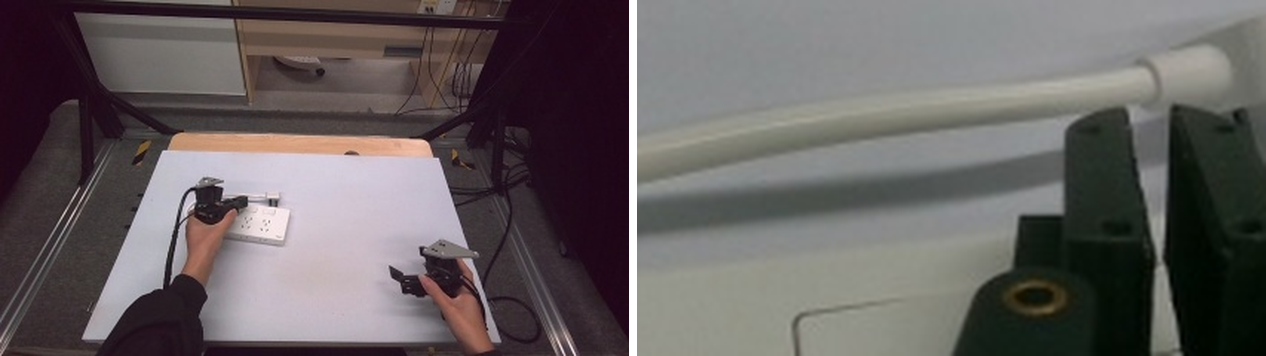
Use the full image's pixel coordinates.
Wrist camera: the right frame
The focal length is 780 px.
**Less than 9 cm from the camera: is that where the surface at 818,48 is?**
No

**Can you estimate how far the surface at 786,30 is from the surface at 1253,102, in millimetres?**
About 94 mm

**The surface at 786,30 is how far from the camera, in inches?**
About 6.4 in

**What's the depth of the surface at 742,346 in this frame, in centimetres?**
About 10.2 cm

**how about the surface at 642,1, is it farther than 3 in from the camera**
Yes

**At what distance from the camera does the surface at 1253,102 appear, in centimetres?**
About 14.5 cm

